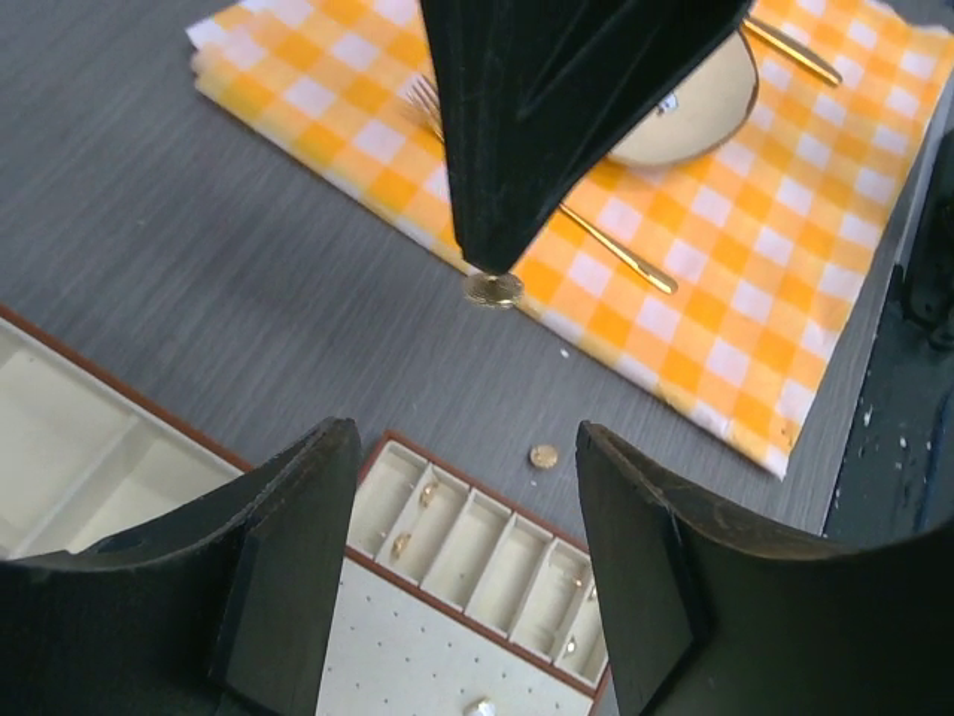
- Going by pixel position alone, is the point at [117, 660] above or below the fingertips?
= below
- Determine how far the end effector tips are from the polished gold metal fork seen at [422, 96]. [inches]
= 12.0
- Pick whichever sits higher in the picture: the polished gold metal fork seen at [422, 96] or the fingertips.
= the polished gold metal fork seen at [422, 96]
